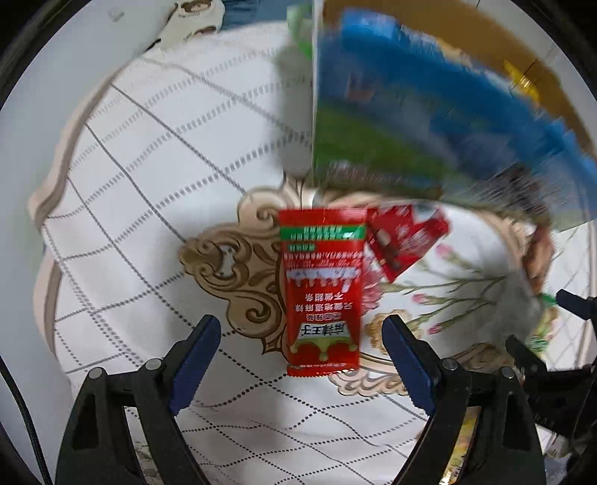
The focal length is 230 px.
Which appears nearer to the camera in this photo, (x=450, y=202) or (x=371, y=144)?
(x=371, y=144)

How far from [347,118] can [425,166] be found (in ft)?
0.168

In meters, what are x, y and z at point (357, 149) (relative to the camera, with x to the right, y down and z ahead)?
(0.026, -0.047, 0.095)

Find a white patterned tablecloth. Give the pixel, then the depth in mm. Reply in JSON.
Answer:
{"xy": [149, 187], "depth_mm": 150}

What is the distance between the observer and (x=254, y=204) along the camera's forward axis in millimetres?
152

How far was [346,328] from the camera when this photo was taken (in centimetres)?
15.7

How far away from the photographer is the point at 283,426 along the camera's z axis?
0.165 metres

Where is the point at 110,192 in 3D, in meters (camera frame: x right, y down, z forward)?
(-0.170, -0.054, 0.148)

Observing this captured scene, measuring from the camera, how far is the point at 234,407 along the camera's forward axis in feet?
0.529

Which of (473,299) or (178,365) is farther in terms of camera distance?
(473,299)

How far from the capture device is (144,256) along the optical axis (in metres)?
0.151

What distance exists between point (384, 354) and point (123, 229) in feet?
0.771

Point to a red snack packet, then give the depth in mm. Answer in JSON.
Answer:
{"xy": [322, 291], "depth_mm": 154}

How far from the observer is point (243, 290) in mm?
155

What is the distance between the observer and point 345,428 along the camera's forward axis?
16.5 cm

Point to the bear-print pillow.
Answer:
[194, 18]

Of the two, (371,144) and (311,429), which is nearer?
(371,144)

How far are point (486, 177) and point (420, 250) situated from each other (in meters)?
0.073

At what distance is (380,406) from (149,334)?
21.1cm

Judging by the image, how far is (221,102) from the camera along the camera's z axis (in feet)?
0.490
